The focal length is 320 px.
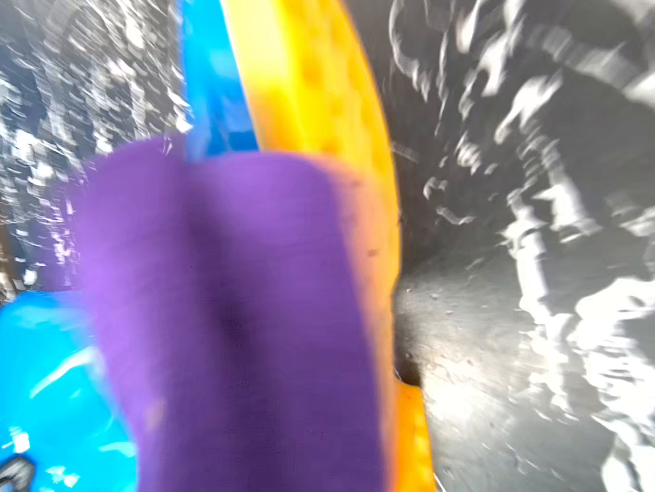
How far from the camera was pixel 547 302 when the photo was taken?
0.482 feet

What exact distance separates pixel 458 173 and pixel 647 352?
0.09 meters

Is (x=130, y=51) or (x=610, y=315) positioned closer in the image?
(x=610, y=315)

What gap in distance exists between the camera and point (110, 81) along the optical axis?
0.20m

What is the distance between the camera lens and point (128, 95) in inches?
7.64

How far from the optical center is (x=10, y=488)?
179mm

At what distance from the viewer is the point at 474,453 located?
0.544 ft

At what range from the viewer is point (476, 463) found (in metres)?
0.17

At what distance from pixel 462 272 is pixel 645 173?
68 millimetres

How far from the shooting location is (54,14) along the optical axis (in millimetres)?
201

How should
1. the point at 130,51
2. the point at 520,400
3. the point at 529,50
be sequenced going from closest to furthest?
the point at 529,50 → the point at 520,400 → the point at 130,51

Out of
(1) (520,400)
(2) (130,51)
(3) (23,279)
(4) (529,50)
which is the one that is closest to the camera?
(4) (529,50)

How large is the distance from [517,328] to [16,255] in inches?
15.02

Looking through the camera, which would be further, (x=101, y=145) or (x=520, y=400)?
(x=101, y=145)

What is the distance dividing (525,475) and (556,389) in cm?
4.2

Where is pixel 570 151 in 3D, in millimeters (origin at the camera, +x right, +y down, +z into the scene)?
(91, -34, 137)

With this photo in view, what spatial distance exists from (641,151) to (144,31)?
0.25 m

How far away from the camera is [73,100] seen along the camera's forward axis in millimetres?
209

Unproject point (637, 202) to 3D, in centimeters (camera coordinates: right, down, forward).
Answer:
(11.1, -1.5, 13.4)

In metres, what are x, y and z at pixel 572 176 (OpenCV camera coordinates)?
(0.093, -0.025, 0.138)

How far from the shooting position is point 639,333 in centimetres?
14.1

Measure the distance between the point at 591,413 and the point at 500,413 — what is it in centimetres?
3.2

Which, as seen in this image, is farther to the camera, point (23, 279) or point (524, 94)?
point (23, 279)
